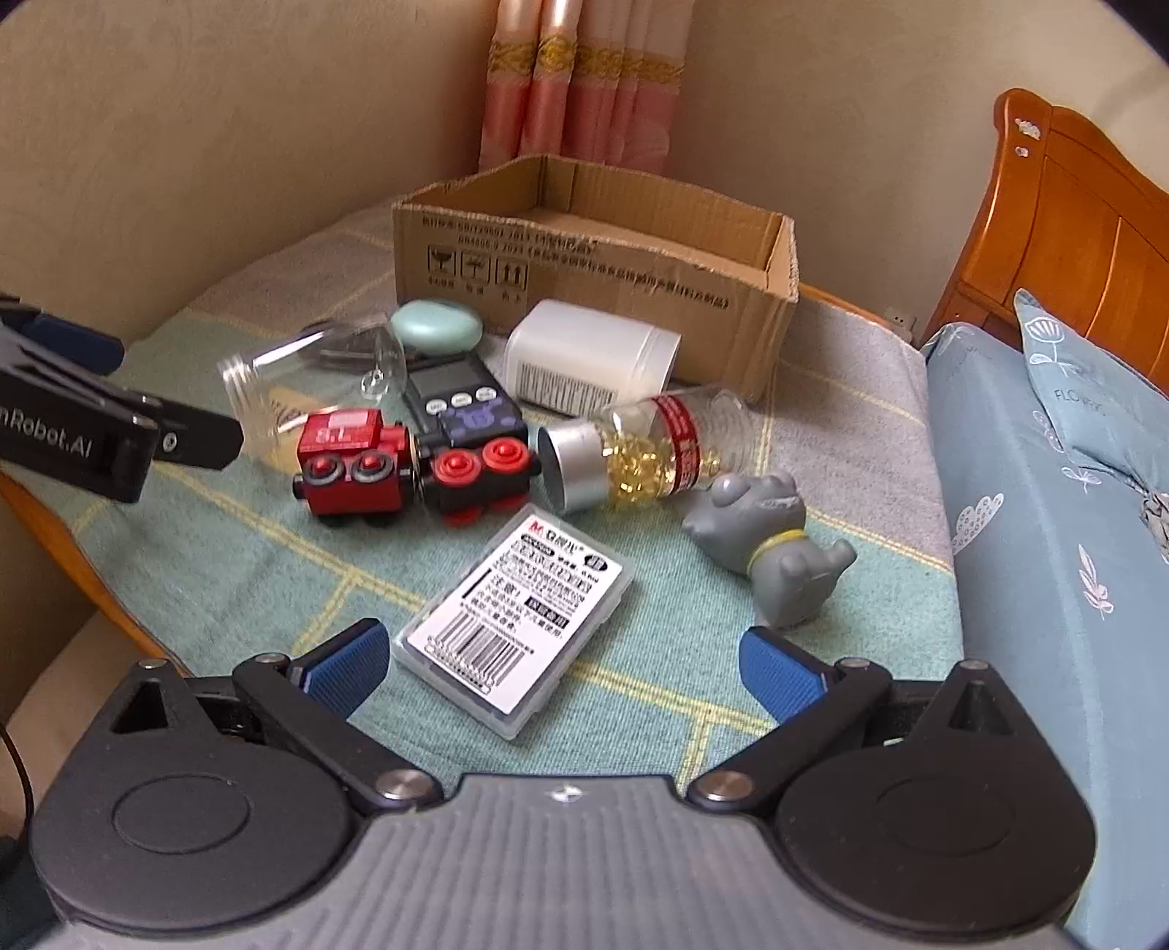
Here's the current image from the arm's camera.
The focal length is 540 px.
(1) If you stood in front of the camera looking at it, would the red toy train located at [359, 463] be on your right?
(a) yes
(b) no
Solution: (a)
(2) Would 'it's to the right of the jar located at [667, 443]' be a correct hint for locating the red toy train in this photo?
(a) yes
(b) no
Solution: (b)
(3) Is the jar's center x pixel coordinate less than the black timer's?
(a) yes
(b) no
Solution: (b)
